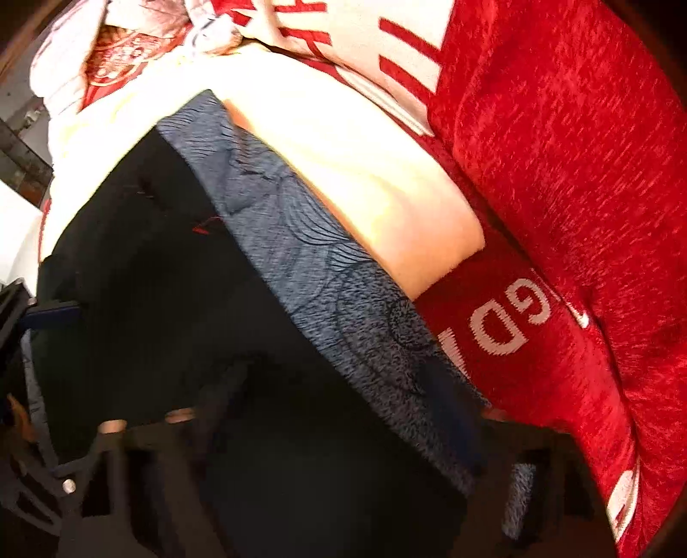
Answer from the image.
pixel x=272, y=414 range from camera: 10.2cm.
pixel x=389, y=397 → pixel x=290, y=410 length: 4.2cm.
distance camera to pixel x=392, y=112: 15.8cm.
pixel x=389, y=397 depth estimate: 9.8cm.
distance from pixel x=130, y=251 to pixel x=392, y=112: 21.2cm.
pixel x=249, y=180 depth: 14.1cm.
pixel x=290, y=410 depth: 10.4cm.
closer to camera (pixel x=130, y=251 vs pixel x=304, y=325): Pixel x=304, y=325.
